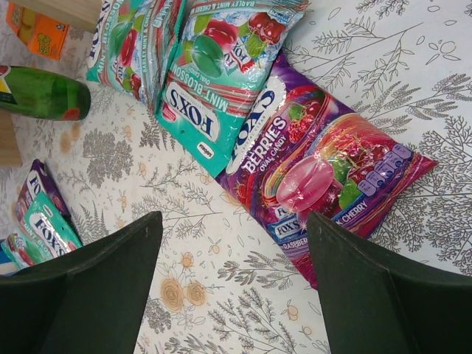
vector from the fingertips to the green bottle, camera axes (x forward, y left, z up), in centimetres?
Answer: 23.0, 26.5, 13.5
